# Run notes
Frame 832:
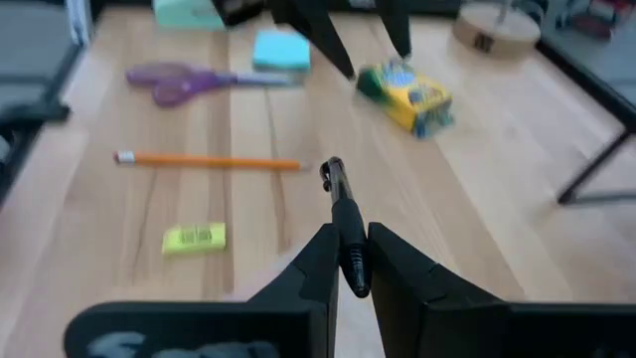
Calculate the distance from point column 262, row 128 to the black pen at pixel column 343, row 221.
~10.4 inches
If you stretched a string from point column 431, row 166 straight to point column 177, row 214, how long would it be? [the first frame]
~10.2 inches
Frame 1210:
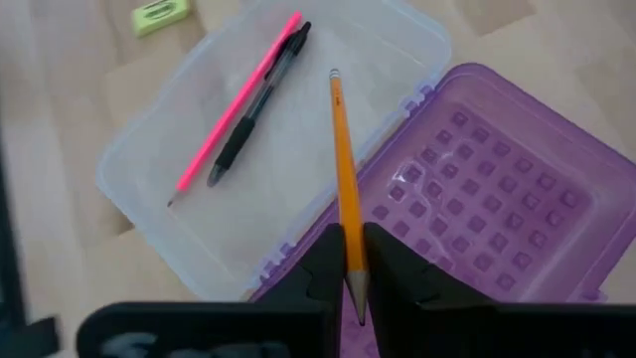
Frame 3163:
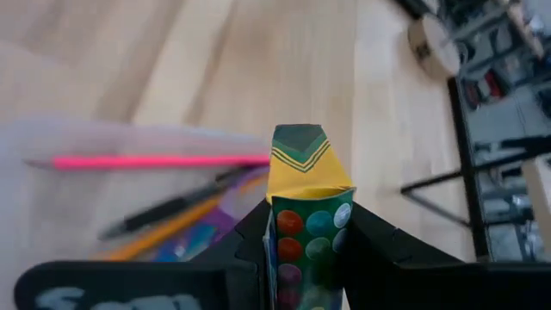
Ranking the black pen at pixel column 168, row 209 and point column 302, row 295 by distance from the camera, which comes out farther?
the black pen at pixel column 168, row 209
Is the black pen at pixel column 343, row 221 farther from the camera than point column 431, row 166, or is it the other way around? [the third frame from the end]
point column 431, row 166
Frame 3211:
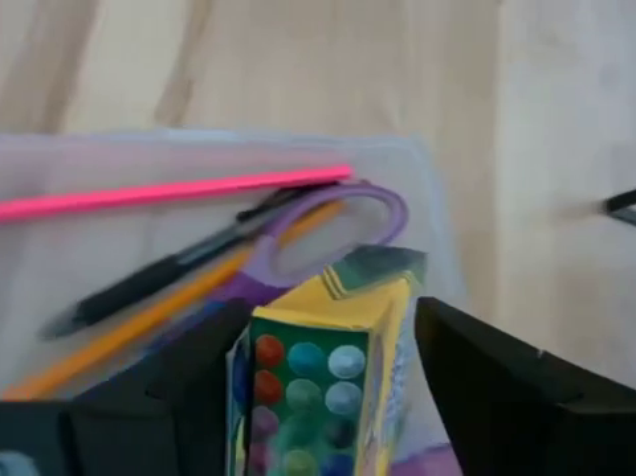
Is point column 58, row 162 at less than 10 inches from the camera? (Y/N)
Y
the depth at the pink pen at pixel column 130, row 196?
~6.6 inches
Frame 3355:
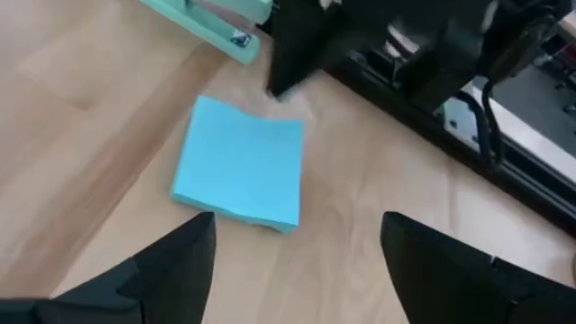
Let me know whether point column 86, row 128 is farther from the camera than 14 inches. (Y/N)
N
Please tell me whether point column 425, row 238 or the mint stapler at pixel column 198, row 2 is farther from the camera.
the mint stapler at pixel column 198, row 2
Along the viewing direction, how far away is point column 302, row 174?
~10.1 inches
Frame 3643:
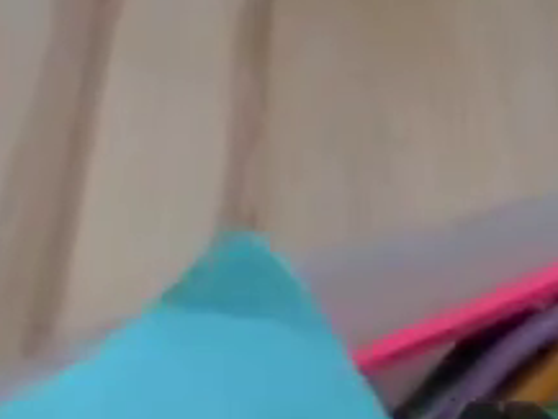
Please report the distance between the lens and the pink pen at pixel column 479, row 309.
~6.9 inches
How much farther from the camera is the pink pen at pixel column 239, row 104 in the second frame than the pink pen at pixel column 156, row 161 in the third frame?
1.4 inches
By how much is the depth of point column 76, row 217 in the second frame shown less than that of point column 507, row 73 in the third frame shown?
108.7 inches
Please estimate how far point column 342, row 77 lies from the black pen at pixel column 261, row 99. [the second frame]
~2.4 inches
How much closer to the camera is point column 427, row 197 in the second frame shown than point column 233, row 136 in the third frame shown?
1.6 inches
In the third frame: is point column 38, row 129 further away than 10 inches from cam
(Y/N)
N
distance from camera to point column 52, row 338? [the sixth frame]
~8.1 inches
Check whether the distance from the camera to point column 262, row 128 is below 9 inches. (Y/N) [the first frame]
N
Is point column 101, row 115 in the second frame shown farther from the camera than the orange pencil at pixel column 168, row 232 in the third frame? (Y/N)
Y
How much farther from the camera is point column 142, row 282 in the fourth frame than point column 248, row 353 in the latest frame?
1.5 inches
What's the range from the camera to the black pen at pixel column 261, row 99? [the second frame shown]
~9.1 inches
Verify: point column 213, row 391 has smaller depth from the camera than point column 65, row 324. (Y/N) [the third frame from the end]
Y
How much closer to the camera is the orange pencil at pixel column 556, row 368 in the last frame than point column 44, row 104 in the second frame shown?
3.3 inches
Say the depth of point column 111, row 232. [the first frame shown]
~10.1 inches
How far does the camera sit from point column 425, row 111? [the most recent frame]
~8.9 inches
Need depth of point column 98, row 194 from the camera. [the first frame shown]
~10.9 inches
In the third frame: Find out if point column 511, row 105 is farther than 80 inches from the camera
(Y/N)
Y
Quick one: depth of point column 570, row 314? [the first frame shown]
~1.4 inches
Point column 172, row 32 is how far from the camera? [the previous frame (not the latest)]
~10.7 inches
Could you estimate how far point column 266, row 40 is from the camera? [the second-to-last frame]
~12.6 inches
